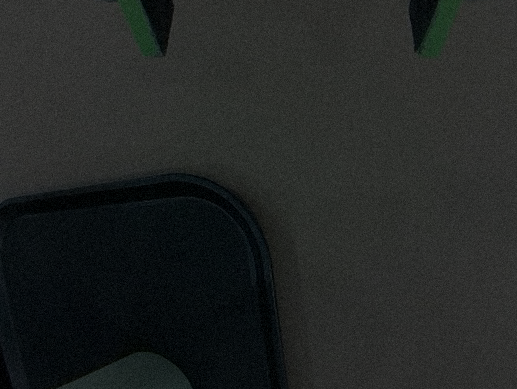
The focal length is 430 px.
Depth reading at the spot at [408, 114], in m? 0.239
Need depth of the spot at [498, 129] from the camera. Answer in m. 0.223
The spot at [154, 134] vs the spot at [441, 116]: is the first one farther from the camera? Yep
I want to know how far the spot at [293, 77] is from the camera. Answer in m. 0.258
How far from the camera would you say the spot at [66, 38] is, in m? 0.308
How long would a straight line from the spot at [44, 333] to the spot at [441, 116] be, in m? 0.343
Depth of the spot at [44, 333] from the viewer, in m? 0.321
